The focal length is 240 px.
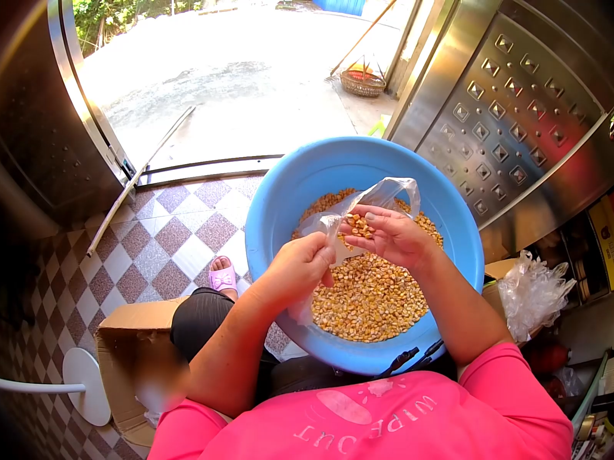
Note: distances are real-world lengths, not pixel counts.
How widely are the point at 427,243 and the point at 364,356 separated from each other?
0.607ft

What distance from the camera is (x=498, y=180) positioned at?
554mm

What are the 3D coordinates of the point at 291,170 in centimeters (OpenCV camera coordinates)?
(-2.8, -10.8, 41.9)

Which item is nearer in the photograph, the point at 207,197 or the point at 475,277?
the point at 475,277

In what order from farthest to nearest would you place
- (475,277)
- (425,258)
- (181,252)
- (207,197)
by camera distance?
1. (207,197)
2. (181,252)
3. (475,277)
4. (425,258)

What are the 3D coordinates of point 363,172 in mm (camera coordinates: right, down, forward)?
(125, -132, 511)

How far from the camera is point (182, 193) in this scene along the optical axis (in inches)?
37.43

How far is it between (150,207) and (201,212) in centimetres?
27.1

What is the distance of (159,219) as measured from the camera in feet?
2.897

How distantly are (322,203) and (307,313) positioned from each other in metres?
0.324

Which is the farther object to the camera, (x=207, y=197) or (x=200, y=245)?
(x=207, y=197)

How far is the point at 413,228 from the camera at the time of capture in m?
0.318

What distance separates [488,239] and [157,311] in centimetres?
117.1

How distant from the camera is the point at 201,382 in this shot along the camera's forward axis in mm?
228

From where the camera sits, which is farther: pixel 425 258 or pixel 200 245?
pixel 200 245

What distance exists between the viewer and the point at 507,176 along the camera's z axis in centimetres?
51.7

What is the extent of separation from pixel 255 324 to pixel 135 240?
89.4cm

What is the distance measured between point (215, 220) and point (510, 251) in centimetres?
115.1

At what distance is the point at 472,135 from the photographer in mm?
561

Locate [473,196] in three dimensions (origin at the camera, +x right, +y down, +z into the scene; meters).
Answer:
(0.577, -0.121, 0.665)

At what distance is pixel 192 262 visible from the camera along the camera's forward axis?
2.698ft

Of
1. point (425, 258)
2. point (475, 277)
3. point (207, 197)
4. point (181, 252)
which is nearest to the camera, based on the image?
point (425, 258)

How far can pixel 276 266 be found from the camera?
27.0 centimetres
